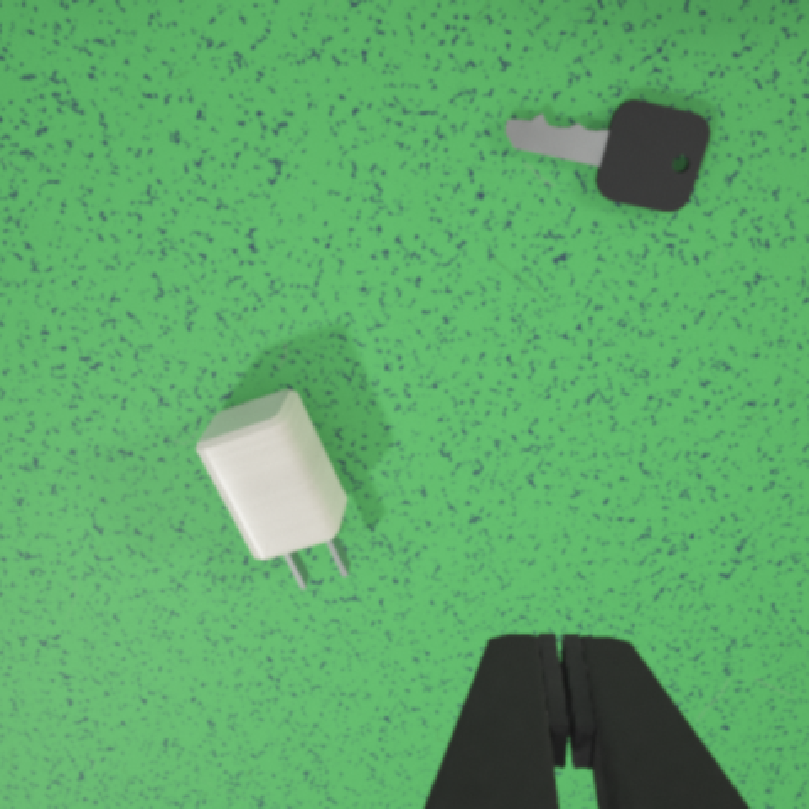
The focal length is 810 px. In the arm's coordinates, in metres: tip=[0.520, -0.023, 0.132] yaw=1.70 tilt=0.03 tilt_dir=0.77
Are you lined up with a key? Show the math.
Key: at (627, 152)
Where the gripper would land: (501, 302)
Offset right in the image ≈ 0.028 m
Offset up in the image ≈ 0.038 m
Image right, in the arm's axes = (cos(yaw), sin(yaw)) = (cos(1.70), sin(1.70)) = (-0.129, 0.992)
Image up, in the arm's axes = (-sin(yaw), cos(yaw)) = (-0.992, -0.129)
Move = offset right × image right + offset up × image up = 0.028 × (-0.129, 0.992) + 0.038 × (-0.992, -0.129) = (-0.041, 0.023) m
Target = tip + move = (0.520, -0.023) + (-0.041, 0.023) = (0.479, 0.000) m
Length of the move = √((-0.041)² + 0.023²) = 0.047 m
Lined up (within 0.02 m)? 0.047 ≥ 0.02, so no
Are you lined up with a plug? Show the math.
Plug: at (275, 479)
Where the gripper would land: (501, 302)
Offset right in the image ≈ -0.057 m
Offset up in the image ≈ -0.041 m
Image right, in the arm's axes = (cos(yaw), sin(yaw)) = (cos(1.70), sin(1.70)) = (-0.129, 0.992)
Image up, in the arm's axes = (-sin(yaw), cos(yaw)) = (-0.992, -0.129)
Move = offset right × image right + offset up × image up = -0.057 × (-0.129, 0.992) + (-0.041) × (-0.992, -0.129) = (0.048, -0.051) m
Target = tip + move = (0.520, -0.023) + (0.048, -0.051) = (0.568, -0.074) m
Length of the move = √(0.048² + (-0.051)²) = 0.070 m
Lined up (within 0.02 m)? 0.070 ≥ 0.02, so no
